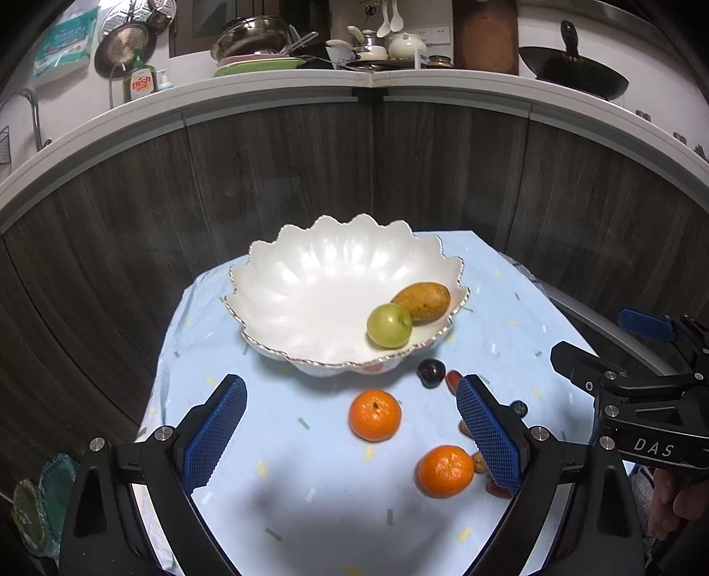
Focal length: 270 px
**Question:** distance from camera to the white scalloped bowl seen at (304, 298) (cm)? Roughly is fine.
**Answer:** 36 cm

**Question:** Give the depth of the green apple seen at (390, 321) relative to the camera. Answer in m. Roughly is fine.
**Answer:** 0.27 m

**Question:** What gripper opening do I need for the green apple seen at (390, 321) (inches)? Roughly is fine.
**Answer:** 2 in

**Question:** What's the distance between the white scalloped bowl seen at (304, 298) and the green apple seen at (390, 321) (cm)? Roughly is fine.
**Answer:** 14 cm

